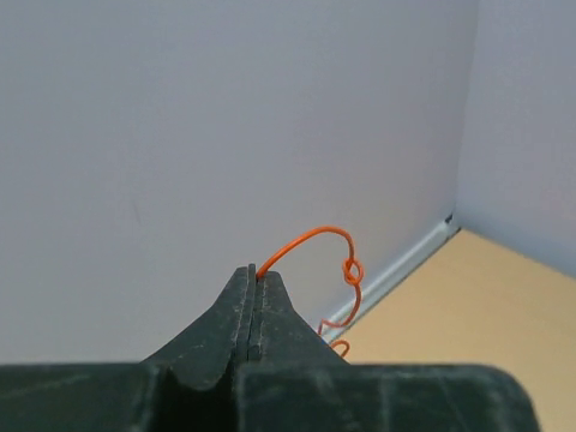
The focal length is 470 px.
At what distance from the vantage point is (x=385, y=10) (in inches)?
20.67

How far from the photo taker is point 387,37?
0.544 meters

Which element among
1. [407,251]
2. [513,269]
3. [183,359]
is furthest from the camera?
[407,251]

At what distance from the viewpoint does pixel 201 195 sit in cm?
45.4

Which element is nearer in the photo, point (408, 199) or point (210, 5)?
point (210, 5)

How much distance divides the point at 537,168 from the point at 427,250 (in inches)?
8.30

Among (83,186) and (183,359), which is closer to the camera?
(183,359)

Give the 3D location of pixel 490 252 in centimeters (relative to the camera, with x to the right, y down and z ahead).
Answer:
(33.2, 6.0, 77.4)

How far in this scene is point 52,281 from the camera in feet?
1.264

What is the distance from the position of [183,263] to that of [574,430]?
1.577 ft

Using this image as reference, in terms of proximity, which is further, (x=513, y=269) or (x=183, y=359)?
(x=513, y=269)

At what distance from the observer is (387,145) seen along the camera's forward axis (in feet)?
2.080

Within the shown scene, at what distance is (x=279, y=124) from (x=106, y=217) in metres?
0.196

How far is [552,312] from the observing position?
66.5cm

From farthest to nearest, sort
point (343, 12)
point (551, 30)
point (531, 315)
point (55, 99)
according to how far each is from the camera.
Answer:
point (531, 315)
point (551, 30)
point (343, 12)
point (55, 99)

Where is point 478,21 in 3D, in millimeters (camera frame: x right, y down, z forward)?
(265, -272, 662)

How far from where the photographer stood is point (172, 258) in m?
0.462

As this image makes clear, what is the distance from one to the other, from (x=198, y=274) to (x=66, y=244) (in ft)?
0.491

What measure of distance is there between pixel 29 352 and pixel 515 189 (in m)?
0.706

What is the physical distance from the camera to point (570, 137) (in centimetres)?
64.9

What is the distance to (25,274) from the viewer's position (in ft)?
1.203

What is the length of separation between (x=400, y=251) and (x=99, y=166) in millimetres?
542

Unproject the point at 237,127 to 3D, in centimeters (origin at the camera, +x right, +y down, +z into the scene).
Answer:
(-4.9, -8.4, 45.1)
